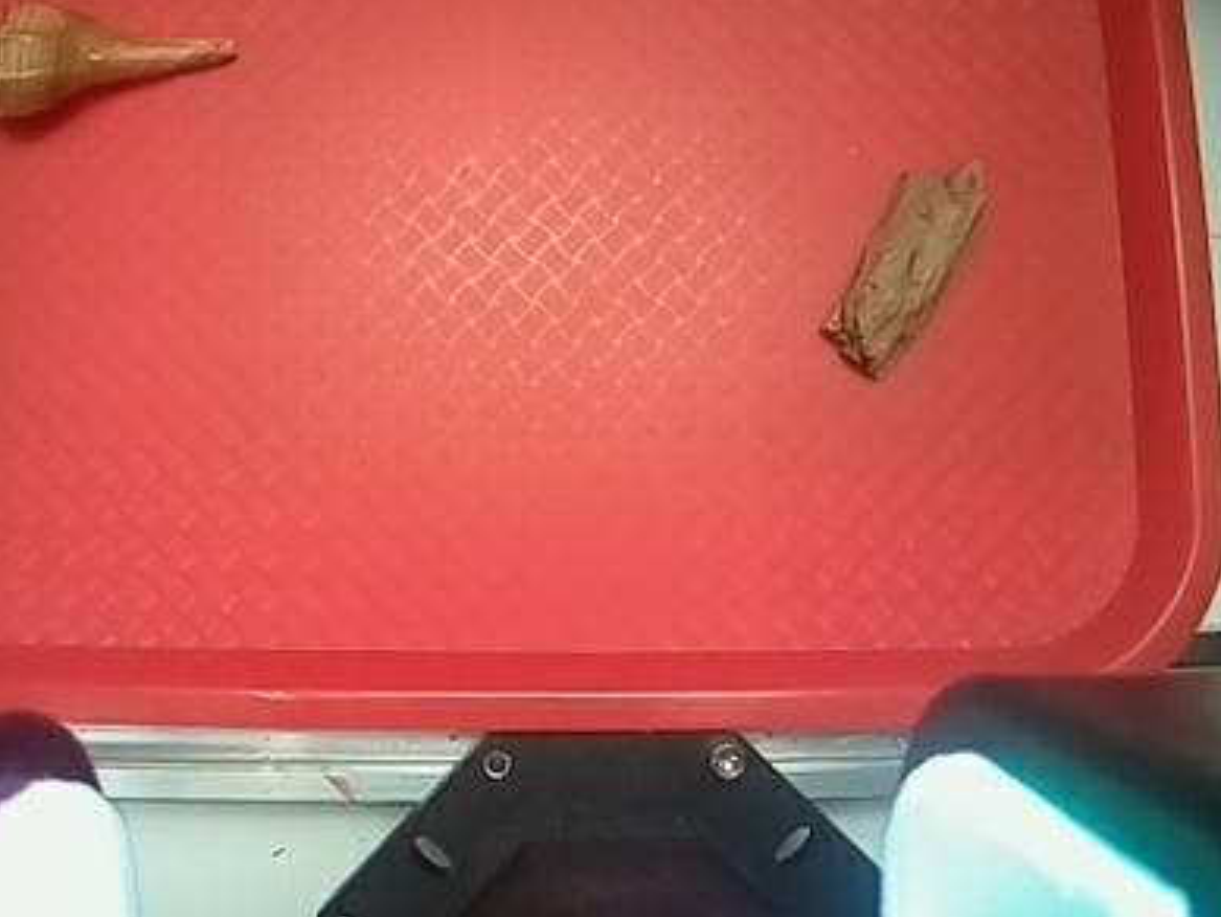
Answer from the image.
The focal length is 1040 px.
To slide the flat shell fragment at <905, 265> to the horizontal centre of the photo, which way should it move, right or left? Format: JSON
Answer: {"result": "left"}
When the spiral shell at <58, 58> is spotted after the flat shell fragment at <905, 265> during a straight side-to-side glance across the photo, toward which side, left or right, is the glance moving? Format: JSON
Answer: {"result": "left"}
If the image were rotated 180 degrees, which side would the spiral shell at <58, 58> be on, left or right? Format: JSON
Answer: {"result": "right"}
